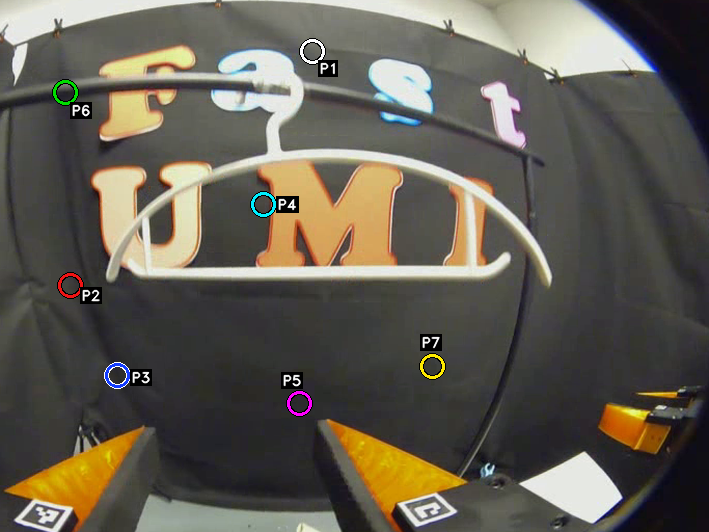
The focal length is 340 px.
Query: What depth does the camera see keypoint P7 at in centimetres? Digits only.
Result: 91.7
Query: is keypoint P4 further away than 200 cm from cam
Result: No.
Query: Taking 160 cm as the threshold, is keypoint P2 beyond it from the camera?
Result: No.
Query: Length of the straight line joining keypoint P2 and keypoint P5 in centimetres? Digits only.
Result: 77.3
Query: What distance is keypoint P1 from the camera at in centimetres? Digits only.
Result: 73.5
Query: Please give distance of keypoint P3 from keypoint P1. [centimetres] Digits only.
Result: 121.6
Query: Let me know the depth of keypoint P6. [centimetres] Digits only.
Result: 14.3
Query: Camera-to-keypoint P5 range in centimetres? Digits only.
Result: 87.2
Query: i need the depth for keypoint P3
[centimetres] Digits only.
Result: 74.5
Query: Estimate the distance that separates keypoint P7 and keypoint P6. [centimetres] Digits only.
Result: 100.5
